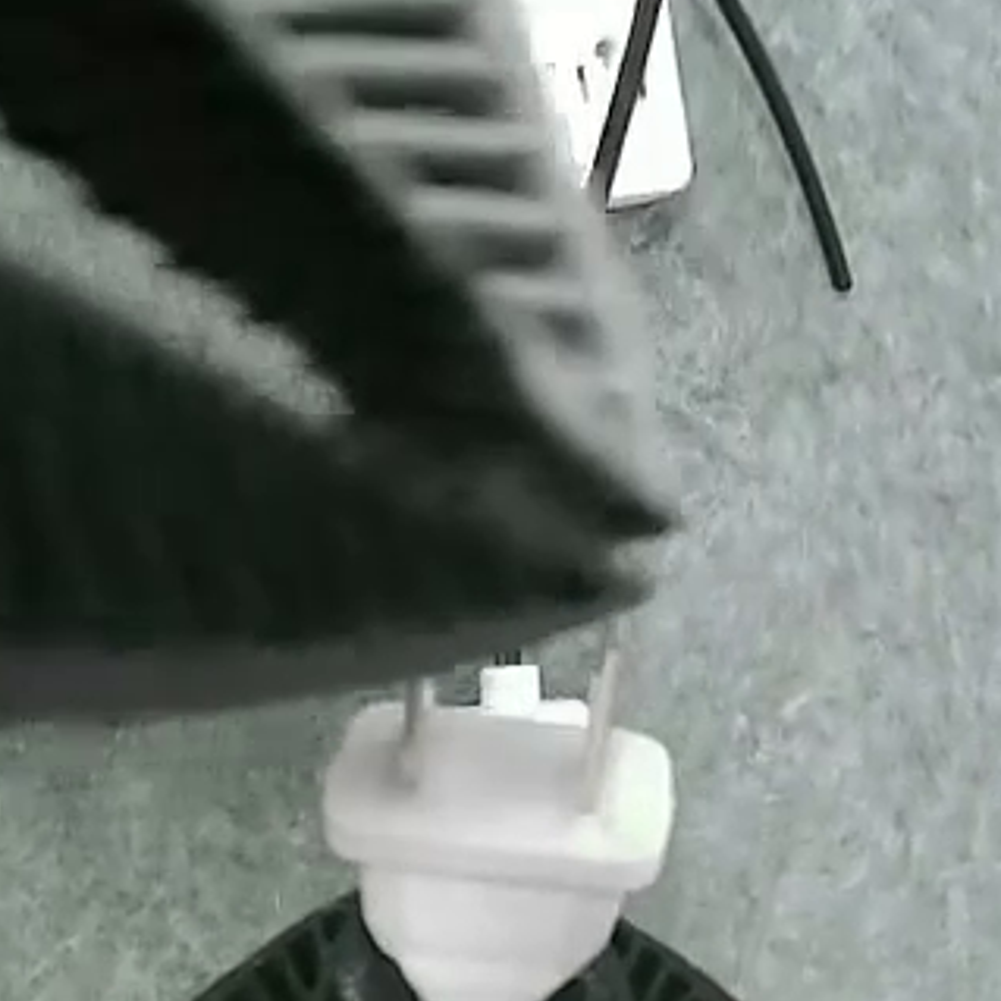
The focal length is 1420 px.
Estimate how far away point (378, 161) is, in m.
0.069
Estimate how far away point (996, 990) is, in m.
0.344
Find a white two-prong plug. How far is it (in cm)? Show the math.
Pixel: (503, 848)
Endpoints: (325, 814), (591, 962)
Size in the image = √((591 - 325)² + (962 - 814)²) = 304 px
Physical size ≈ 2.6 cm
Depth = focal length × physical size / size in the image = 1420 × 2.6 / 304 = 12.1 cm
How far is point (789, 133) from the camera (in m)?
0.305
